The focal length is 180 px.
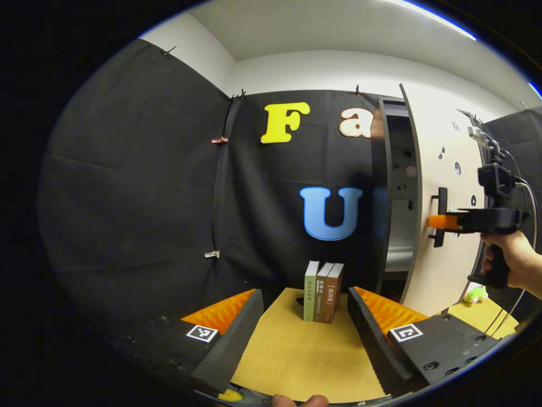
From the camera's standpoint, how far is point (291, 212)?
0.965 metres

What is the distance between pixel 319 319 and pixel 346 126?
1120 millimetres

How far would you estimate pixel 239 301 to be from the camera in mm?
124

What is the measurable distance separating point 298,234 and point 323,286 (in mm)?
409

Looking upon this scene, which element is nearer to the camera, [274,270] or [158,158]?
[158,158]

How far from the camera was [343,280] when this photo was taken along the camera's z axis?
86.9 centimetres

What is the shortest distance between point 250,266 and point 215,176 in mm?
606

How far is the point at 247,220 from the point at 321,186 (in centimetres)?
45.4

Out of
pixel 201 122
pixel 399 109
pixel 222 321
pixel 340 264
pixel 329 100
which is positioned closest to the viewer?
pixel 222 321

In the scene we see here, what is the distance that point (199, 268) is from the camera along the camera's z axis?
820mm

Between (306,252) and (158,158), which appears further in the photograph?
(306,252)

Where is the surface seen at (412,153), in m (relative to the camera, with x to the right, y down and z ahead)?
(0.677, -0.291, 0.653)

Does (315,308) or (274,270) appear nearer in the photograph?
(315,308)

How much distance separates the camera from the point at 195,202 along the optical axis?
0.827m

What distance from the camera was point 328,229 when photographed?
909 mm

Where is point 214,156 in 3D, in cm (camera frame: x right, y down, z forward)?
(-32.4, -29.3, 94.4)

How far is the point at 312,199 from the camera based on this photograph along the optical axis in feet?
3.067

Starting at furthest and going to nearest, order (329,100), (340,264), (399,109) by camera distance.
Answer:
(329,100) → (340,264) → (399,109)

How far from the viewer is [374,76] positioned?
31.45 inches

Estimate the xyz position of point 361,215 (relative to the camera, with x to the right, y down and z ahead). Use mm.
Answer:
(468, 69, 858)

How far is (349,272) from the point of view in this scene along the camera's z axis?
86.0cm

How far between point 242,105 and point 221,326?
4.063 feet

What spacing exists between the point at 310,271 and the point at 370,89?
124.9 cm
